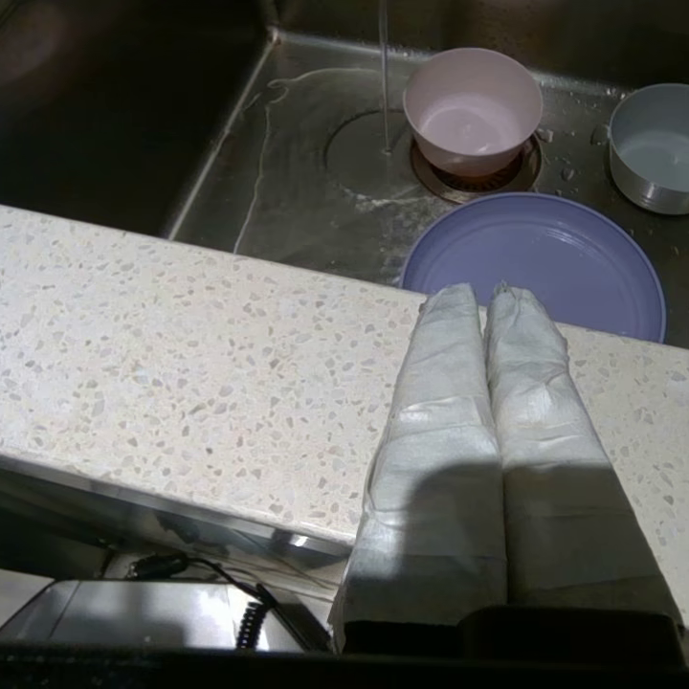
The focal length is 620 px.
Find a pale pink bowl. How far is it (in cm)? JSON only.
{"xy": [475, 106], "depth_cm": 57.9}
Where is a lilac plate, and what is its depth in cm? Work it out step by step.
Location: (525, 240)
Edge pixels: (427, 231), (658, 280)
Span in pixels = sqrt((658 - 427)**2 + (280 - 231)**2) = 236 px
Physical span ~ 18.7 cm
Depth = focal length * physical span / span in pixels = 620 * 18.7 / 236 = 49.1 cm
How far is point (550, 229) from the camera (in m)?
0.514
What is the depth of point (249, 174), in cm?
57.7
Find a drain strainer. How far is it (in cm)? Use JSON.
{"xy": [453, 188], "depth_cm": 56.5}
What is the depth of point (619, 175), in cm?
54.0
